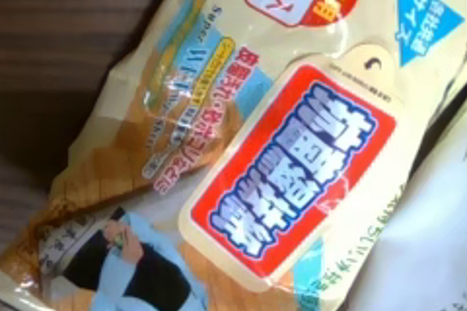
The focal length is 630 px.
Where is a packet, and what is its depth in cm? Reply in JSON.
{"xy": [343, 6], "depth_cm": 20.5}
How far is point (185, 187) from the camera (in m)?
0.241
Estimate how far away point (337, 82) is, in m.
0.214
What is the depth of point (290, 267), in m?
0.248
